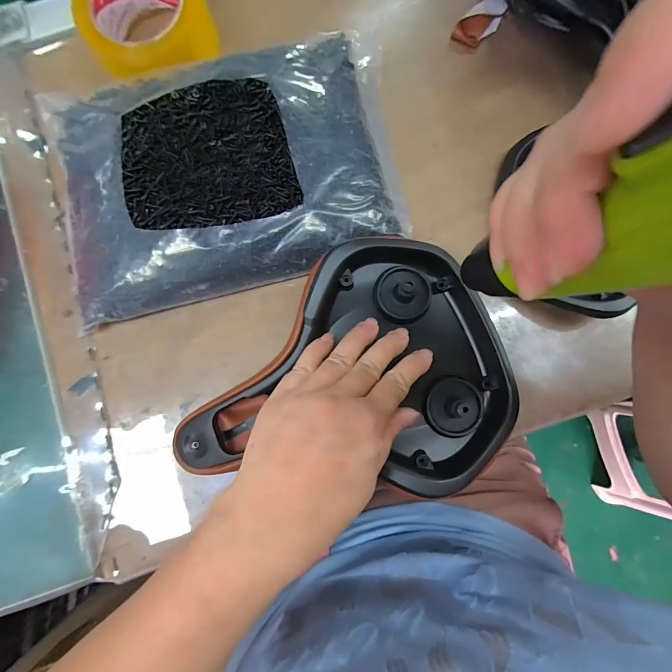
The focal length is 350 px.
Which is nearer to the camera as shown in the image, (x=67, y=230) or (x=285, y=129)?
(x=285, y=129)

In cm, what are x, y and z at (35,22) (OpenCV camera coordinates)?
(-28.6, -29.8, 33.4)

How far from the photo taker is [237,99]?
28.2 centimetres

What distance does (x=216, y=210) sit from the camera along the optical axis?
11.10 inches

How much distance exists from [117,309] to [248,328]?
0.107m

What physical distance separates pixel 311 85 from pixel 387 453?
291mm

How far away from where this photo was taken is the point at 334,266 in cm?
24.0

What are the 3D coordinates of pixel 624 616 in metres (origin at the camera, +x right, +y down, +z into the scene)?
(0.127, 0.124, 0.155)

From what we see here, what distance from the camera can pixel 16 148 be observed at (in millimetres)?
317

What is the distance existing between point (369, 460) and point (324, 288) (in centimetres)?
11.6

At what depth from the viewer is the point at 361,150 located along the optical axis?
0.290 meters

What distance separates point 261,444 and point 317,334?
0.085m

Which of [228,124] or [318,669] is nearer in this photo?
[318,669]

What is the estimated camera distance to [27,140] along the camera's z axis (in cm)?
32.0

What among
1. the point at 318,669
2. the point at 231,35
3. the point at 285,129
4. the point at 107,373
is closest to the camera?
the point at 318,669

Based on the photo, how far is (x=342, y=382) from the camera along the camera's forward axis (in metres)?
0.214

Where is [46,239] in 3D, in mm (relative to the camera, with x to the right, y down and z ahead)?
(-261, -87, 317)

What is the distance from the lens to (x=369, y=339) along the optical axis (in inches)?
9.73

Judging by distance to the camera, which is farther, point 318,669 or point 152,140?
point 152,140

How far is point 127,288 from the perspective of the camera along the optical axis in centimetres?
28.4

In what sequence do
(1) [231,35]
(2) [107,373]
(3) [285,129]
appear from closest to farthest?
(3) [285,129]
(2) [107,373]
(1) [231,35]

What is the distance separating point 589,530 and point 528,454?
0.733 m

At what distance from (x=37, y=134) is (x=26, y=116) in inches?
0.89
